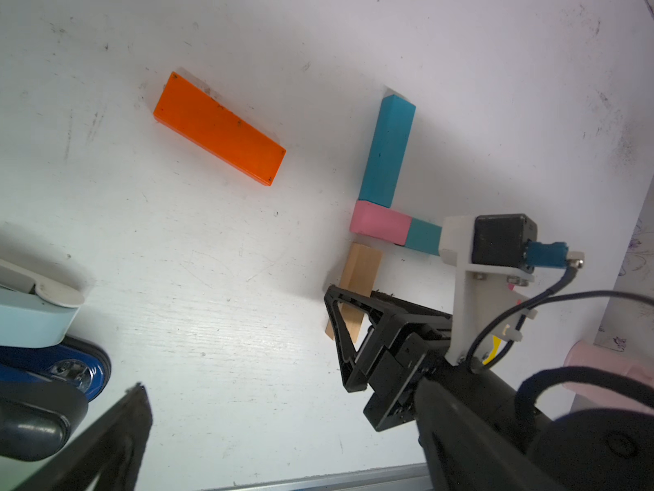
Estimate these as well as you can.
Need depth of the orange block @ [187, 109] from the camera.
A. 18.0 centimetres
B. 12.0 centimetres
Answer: A
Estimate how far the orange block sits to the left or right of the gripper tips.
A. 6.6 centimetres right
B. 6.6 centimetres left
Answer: B
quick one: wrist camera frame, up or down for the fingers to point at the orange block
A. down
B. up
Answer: B
